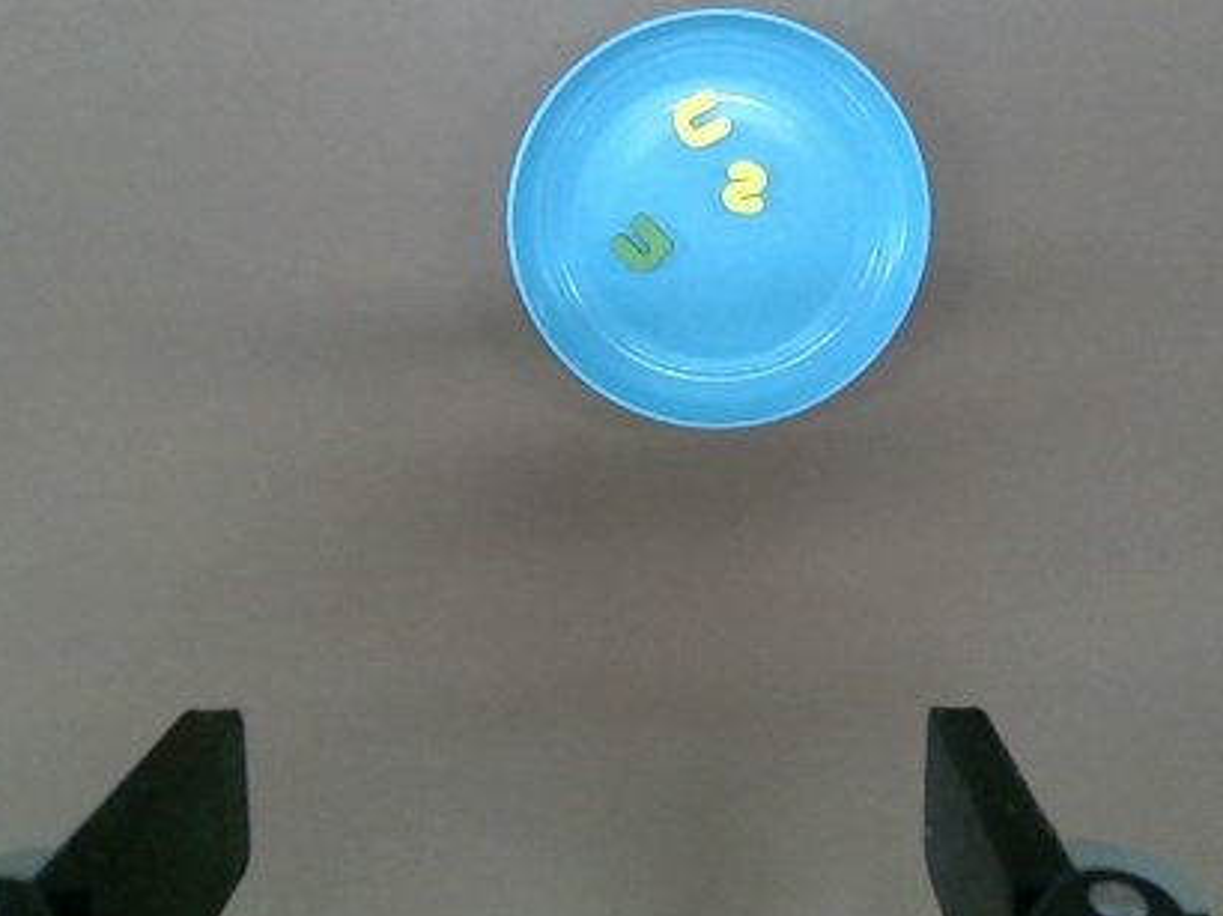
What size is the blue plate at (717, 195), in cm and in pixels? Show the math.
True size ≈ 19.6 cm
Edge pixels: (508, 217), (929, 217)
Size in pixels = 929 − 508 = 421 px
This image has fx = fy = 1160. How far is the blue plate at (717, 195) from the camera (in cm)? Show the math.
Depth = focal length × true size ÷ size in pixels = 1160 × 19.6 ÷ 421 = 54.0 cm
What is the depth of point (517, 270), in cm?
53.8
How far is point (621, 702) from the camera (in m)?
0.614
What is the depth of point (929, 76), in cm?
54.9
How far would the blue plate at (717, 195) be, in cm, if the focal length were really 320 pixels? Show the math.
Depth = focal length × true size ÷ size in pixels = 320 × 19.6 ÷ 421 = 14.9 cm
